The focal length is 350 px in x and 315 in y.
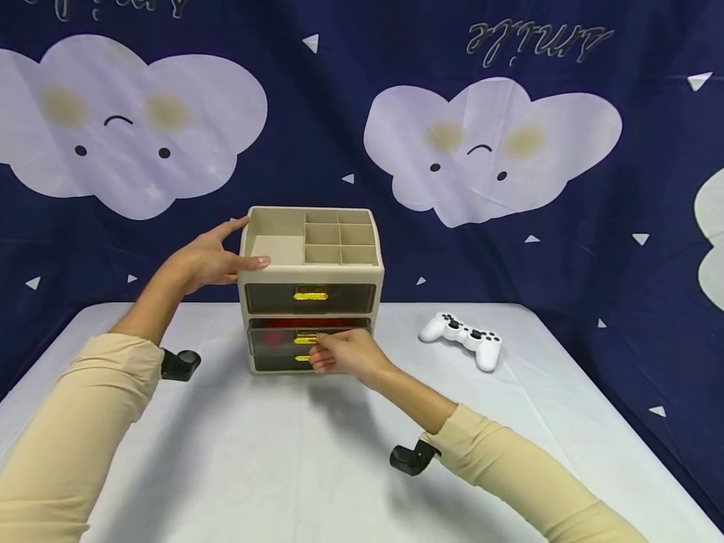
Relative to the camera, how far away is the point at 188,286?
39.0 centimetres

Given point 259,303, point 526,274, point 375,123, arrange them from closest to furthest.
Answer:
point 259,303, point 375,123, point 526,274

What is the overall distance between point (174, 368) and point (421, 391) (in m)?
0.267

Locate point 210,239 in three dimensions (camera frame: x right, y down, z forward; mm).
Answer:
(-194, -45, 442)

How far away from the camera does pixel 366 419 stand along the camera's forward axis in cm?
56.7

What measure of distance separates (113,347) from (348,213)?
410 mm

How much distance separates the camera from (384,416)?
57.5 centimetres

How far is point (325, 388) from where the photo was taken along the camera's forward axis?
0.608 metres

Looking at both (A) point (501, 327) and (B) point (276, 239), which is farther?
(A) point (501, 327)

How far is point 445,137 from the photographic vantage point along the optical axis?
62.0cm

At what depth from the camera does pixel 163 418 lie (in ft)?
1.738

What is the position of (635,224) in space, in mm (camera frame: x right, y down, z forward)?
(438, -83, 599)

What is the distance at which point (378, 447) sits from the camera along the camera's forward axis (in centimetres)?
52.9

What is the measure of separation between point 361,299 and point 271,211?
0.223 m

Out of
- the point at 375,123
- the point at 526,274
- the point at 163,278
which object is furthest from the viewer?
the point at 526,274

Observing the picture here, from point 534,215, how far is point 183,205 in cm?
66.2

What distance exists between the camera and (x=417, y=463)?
0.399m

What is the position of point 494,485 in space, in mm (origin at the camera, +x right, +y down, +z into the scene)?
(132, 237, 364)

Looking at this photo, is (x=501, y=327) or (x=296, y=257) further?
(x=501, y=327)

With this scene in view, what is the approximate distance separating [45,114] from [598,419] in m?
1.035

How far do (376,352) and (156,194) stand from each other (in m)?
0.489

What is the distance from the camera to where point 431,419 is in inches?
15.69
